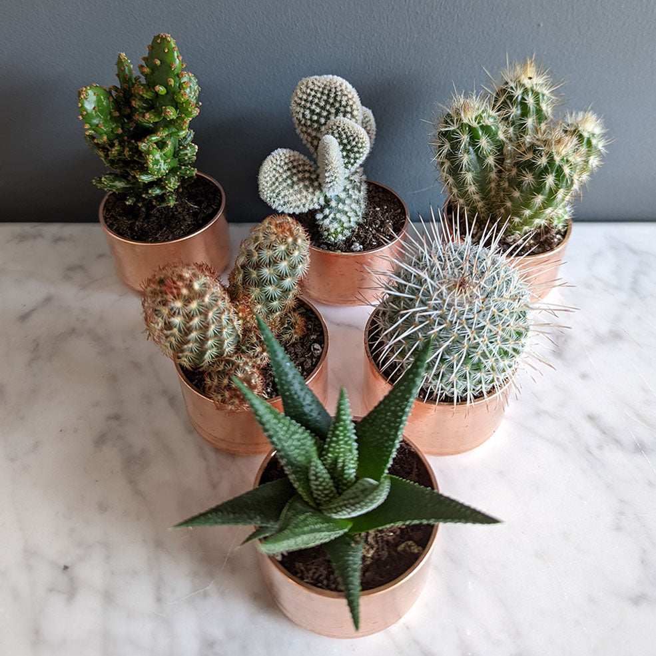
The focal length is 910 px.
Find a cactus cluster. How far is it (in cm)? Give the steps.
Location: (230, 309)
Edge pixels: (176, 362), (304, 232)
Span in the image = √((304 - 176)² + (362 - 232)²) = 182 px
True span ≈ 7.1 cm
Depth = focal length · true span / span in the image = 910 · 7.1 / 182 = 35.5 cm
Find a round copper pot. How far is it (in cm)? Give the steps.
Location: (334, 603)
Edge pixels: (276, 601), (425, 579)
Span in the image = √((425 - 276)² + (601 - 579)²) = 151 px
True span ≈ 5.4 cm
Depth = focal length · true span / span in the image = 910 · 5.4 / 151 = 32.5 cm
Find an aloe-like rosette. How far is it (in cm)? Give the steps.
Location: (333, 475)
Edge pixels: (235, 381), (493, 523)
Span in the image = √((493 - 235)² + (523 - 381)²) = 294 px
True span ≈ 10.2 cm
Depth = focal length · true span / span in the image = 910 · 10.2 / 294 = 31.6 cm
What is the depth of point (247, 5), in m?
0.406
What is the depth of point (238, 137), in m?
0.461
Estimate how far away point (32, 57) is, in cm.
42.5
